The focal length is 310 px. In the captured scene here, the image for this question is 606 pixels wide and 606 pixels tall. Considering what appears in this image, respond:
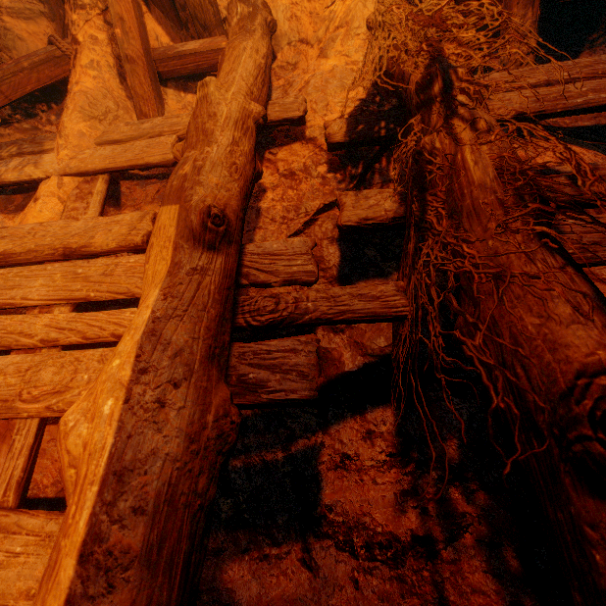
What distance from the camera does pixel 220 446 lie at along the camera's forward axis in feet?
2.82

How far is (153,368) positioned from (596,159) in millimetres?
2388

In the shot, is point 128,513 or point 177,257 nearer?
point 128,513

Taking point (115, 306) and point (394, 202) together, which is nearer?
point (394, 202)

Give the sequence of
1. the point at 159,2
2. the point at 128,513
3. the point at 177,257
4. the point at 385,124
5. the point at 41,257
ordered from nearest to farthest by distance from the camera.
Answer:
the point at 128,513, the point at 177,257, the point at 41,257, the point at 385,124, the point at 159,2

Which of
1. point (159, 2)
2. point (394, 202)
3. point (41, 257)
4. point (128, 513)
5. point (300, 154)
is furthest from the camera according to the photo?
point (159, 2)

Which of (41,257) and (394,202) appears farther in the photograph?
(41,257)

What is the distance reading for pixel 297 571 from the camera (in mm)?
1091

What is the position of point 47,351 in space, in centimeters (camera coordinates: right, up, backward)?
(-112, -21, -139)

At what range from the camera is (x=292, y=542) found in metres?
1.15

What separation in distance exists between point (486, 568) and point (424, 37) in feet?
7.41

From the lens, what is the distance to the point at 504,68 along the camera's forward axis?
124 cm

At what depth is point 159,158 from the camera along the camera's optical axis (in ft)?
6.38

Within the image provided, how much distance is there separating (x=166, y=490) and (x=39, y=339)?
106cm

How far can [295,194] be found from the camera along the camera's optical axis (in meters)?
1.92

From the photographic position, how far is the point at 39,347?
136cm

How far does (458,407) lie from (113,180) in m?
2.49

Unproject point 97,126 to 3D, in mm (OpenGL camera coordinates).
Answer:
(-1438, 1240, -2204)

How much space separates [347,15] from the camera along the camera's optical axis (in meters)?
2.26

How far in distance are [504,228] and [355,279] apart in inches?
29.8

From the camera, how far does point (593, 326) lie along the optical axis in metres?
0.69

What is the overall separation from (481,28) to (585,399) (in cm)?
354

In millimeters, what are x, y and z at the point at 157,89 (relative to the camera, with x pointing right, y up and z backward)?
(-1104, 1619, -2379)
